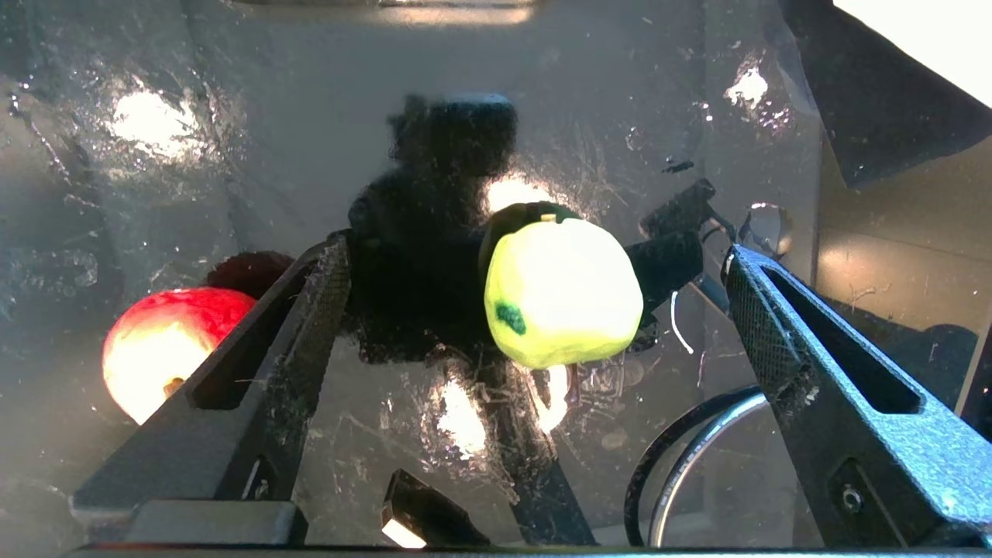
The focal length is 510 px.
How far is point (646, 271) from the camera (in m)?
0.132
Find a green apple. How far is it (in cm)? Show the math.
Position in the image: (562, 290)
Edge pixels: (485, 303), (637, 280)
Span in pixels = sqrt((637 - 485)**2 + (303 - 280)**2) = 154 px
True span ~ 3.2 cm
Depth = focal length * true span / span in pixels = 510 * 3.2 / 154 = 10.6 cm
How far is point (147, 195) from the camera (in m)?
0.117
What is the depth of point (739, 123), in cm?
12.4
